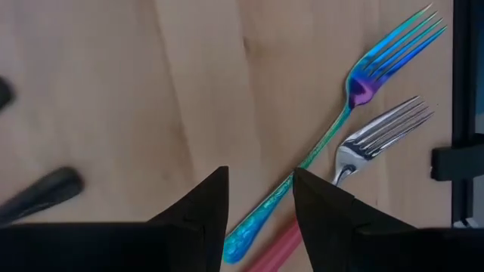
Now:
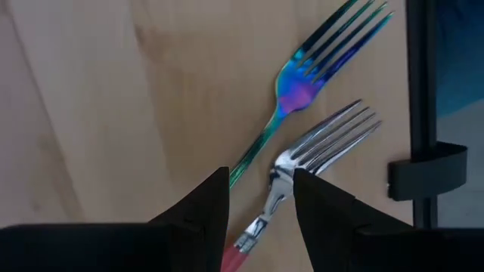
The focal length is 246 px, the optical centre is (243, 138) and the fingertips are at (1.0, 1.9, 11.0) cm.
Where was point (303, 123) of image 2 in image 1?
[364, 115]
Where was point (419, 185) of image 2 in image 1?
[458, 169]
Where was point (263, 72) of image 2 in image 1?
[335, 73]
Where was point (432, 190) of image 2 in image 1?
[469, 173]
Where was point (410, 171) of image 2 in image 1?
[450, 156]
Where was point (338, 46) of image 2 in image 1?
[396, 54]
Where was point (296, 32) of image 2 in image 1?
[361, 40]
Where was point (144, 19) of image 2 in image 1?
[250, 32]
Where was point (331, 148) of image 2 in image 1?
[387, 135]
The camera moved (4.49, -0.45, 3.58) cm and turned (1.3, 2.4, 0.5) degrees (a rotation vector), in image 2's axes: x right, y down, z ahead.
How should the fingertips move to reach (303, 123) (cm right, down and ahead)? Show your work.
In image 1: (364, 115)
Lens distortion: small
With the camera's turn undone = (364, 115) rotated by (-1.3, -2.4, -0.5) degrees = (351, 120)
Parallax in x = 351 - 303 = 48 px
Pixels from centre = 351 - 243 = 108 px
Depth = (focal length × move right - pixels from centre × move ahead) / parallax = (246 × 4.49 - 108 × 3.58) / 48 = (1104.54 - 386.64) / 48 = 717.9 / 48 = 15.0 cm
Right of the camera = (x - centre x) × depth / focal length = (303 - 243) × 15.0 / 246 = 3.7 cm
Down from the camera = (y - centre y) × depth / focal length = (123 - 138) × 15.0 / 246 = -0.9 cm
From the fingertips = (right, down, depth) - fingertips = (3.7, -0.9, 15.0) - (1.0, 1.9, 11.0) = (2.7, -2.8, 4.0) cm
If I closed now, would that point be between the fingertips? no
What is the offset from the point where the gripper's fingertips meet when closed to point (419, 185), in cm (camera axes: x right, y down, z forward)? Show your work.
In image 1: (458, 169)
Lens distortion: small, but the parallax is too slight for a reliable depth
Estimated depth ≈ 16.5 cm
Right of the camera ≈ 12.0 cm
Down from the camera ≈ 3.2 cm
From the fingertips = (right, down, depth) - fingertips = (12.0, 3.2, 16.5) - (1.0, 1.9, 11.0) = (11.0, 1.3, 5.5) cm
If I closed now, would that point be between the fingertips? no
